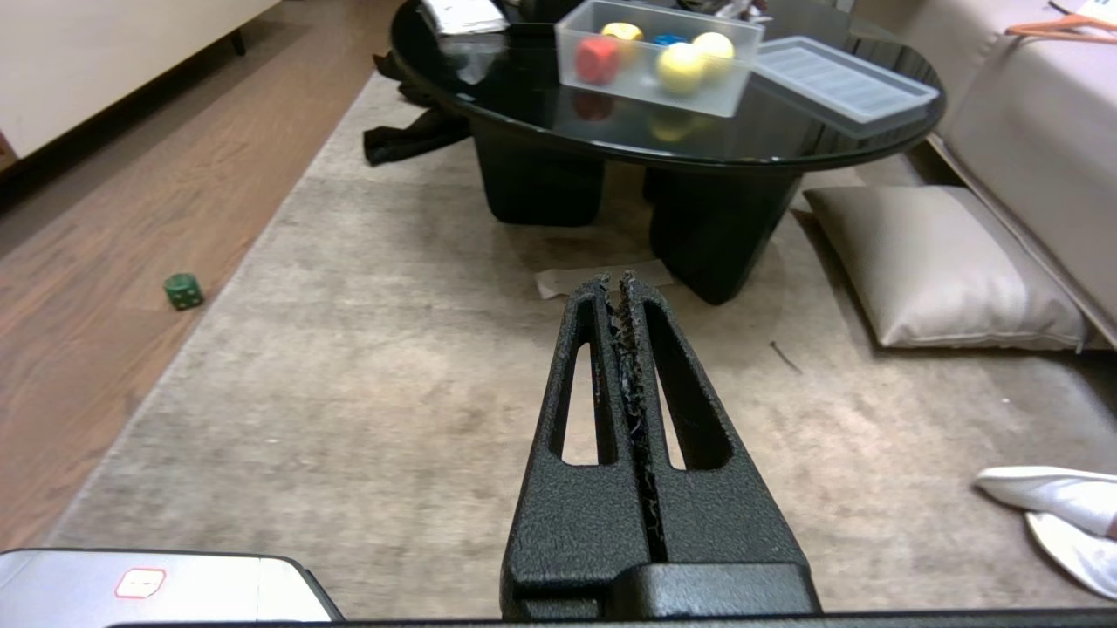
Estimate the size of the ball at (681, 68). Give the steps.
Real size: about 6.0 cm
Opposite edges: (656, 64), (703, 72)
Apparent size = sqrt((703 - 656)^2 + (72 - 64)^2) = 48 px
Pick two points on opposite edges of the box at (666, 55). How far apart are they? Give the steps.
Real size: about 25.0 cm
Opposite edges: (555, 33), (749, 72)
Apparent size = sqrt((749 - 555)^2 + (72 - 33)^2) = 198 px
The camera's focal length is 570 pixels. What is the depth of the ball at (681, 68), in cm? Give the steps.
Depth = focal length * real size / apparent size = 570 * 6.0 / 48 = 71.2 cm
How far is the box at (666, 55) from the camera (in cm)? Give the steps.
Depth = focal length * real size / apparent size = 570 * 25.0 / 198 = 72.0 cm
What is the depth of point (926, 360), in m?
1.018
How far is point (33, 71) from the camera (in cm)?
114.0
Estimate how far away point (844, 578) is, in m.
0.721
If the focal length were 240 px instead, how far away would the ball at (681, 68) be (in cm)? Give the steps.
Depth = focal length * real size / apparent size = 240 * 6.0 / 48 = 30.0 cm
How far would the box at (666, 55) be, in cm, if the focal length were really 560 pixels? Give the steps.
Depth = focal length * real size / apparent size = 560 * 25.0 / 198 = 70.7 cm
